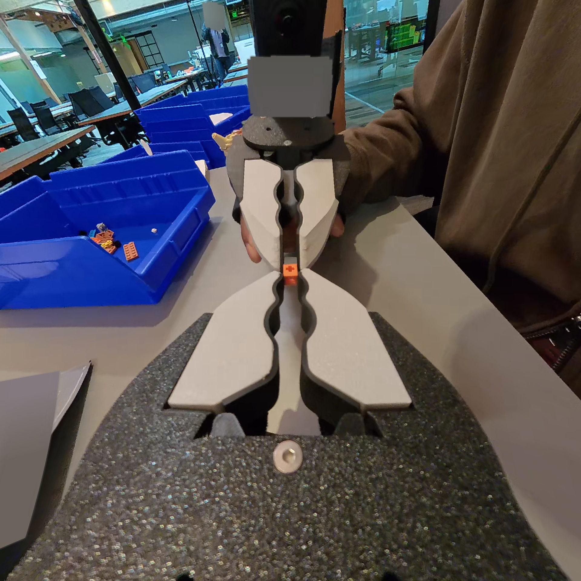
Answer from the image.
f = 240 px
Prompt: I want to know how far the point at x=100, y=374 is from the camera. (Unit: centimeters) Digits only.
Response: 23.0

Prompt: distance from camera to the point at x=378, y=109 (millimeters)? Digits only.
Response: 3353

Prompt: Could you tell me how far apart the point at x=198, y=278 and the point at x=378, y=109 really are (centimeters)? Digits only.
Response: 414.6

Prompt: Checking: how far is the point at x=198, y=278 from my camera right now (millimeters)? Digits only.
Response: 305

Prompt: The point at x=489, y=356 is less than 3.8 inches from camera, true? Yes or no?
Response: no

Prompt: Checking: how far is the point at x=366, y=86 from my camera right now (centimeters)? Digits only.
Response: 419.2

